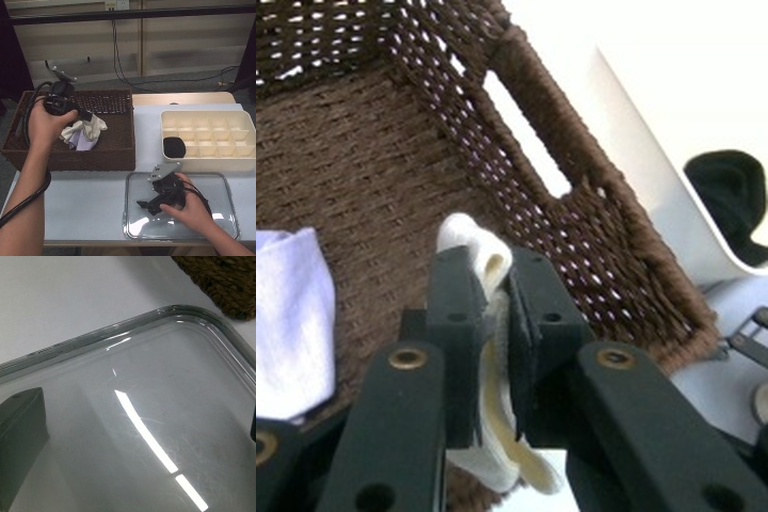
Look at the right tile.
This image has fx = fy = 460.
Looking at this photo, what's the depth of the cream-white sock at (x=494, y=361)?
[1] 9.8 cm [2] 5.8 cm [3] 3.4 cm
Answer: [1]
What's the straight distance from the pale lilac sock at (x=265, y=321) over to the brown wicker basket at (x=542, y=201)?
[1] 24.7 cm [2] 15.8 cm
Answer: [2]
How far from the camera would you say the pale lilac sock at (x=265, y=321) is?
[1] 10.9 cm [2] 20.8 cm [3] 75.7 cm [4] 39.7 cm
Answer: [2]
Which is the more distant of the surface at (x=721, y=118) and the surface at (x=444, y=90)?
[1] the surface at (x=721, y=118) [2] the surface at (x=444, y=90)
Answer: [1]
